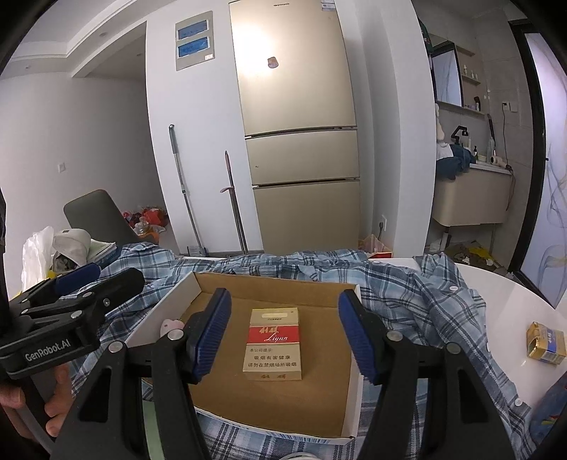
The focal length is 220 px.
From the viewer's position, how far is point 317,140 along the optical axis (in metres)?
0.92

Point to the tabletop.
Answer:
(496,293)

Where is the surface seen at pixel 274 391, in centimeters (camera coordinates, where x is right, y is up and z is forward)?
(-0.8, -15.2, 17.4)

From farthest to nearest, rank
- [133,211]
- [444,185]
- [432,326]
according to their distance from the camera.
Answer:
[133,211], [444,185], [432,326]

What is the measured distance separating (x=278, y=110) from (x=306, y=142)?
19.7 cm

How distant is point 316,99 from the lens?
831 millimetres

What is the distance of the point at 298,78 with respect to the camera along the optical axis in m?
0.79

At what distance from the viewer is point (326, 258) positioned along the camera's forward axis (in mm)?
356

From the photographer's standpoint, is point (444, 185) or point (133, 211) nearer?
point (444, 185)

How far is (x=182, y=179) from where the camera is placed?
1579 millimetres

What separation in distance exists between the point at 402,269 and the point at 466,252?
189.0cm

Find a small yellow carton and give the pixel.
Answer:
(546,343)

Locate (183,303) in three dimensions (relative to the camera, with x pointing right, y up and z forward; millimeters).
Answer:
(-145, -97, 282)

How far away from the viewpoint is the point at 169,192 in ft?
5.37

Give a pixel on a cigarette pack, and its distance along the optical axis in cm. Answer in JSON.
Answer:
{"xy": [273, 345], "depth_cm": 20.4}

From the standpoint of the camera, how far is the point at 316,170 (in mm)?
984

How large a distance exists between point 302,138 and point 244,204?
2.722ft

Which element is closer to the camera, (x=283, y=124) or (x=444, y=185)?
(x=283, y=124)

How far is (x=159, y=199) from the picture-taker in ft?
10.17

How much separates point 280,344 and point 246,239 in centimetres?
157.8
